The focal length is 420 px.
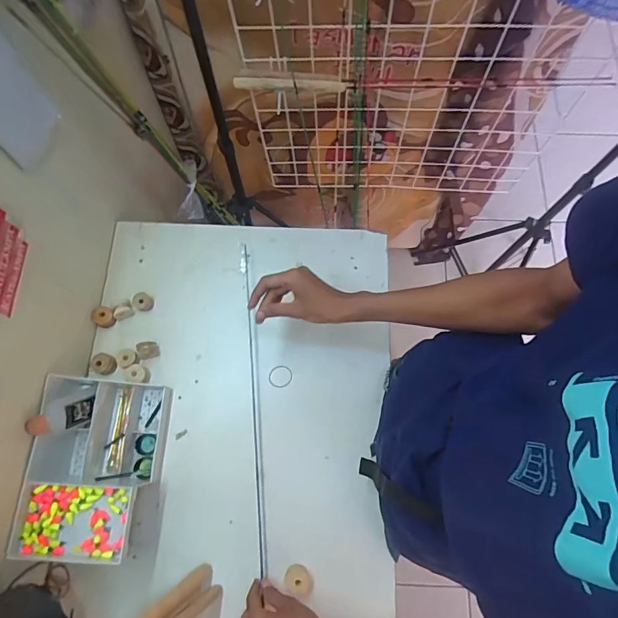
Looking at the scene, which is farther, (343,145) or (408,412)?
(343,145)

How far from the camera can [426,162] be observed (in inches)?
37.88

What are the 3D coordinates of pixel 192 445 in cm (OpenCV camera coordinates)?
(-18.4, 21.6, 66.0)

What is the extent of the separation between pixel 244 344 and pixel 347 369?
0.585 feet

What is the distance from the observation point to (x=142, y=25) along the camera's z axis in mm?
756

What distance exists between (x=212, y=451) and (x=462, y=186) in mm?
834

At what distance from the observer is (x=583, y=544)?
0.743 feet

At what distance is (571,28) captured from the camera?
658 mm

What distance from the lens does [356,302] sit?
1.783 ft

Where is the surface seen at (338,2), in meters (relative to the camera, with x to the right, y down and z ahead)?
(0.048, -0.489, 0.667)

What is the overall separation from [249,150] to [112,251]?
1.650ft

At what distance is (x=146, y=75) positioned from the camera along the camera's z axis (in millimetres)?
867

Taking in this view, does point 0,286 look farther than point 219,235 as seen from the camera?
No

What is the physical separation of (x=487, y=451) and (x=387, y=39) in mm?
699

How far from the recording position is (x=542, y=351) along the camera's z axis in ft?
1.151

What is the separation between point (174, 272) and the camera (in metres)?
0.738

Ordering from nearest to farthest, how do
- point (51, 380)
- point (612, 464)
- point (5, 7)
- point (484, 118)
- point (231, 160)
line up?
point (612, 464)
point (5, 7)
point (51, 380)
point (484, 118)
point (231, 160)

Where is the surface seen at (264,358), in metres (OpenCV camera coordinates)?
(-0.073, 0.081, 0.683)

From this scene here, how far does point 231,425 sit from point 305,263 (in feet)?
0.989

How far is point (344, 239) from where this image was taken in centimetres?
74.5

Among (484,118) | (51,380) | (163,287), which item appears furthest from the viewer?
(484,118)

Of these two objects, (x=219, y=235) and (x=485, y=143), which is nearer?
(x=219, y=235)

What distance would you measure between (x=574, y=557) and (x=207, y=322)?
0.591 metres
